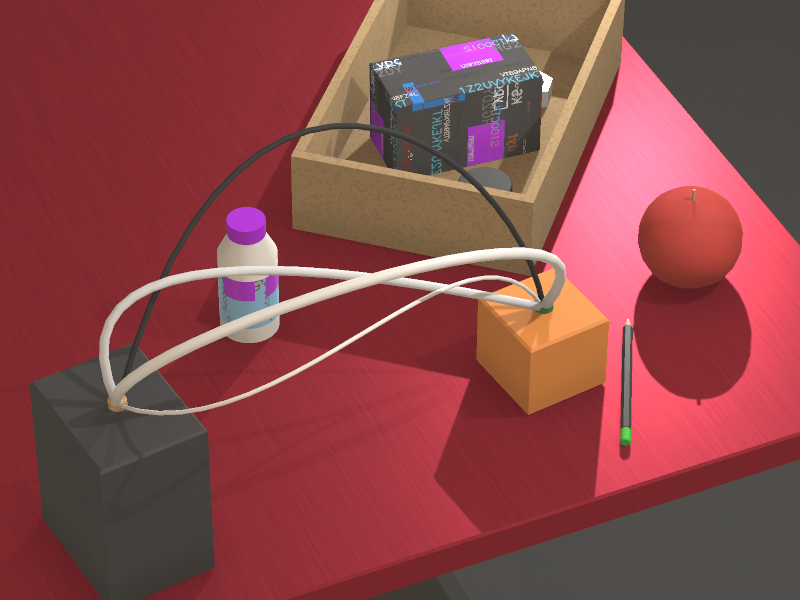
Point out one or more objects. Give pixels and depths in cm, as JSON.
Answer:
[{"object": "box", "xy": [457, 104], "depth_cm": 256.1}]

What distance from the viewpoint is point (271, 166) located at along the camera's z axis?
8.572 ft

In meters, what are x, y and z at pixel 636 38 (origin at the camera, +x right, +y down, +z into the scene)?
(0.284, -0.314, 3.770)

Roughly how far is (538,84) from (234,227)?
1.081ft

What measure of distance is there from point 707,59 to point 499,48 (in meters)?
1.174

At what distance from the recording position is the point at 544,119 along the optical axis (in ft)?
8.719

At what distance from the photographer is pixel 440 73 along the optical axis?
2.576m

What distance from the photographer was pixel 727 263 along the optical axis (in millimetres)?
2463

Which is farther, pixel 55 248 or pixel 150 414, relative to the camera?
pixel 55 248

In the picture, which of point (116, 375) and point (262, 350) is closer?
point (116, 375)

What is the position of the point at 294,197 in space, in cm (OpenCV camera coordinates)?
(-8.5, -8.2, 253.0)

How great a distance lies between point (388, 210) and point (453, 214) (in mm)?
55

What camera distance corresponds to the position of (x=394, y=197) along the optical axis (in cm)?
249.8

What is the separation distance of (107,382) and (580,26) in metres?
0.700

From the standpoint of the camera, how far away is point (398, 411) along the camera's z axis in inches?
94.01

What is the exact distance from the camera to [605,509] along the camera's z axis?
2329 millimetres

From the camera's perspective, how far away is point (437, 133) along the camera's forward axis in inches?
101.31
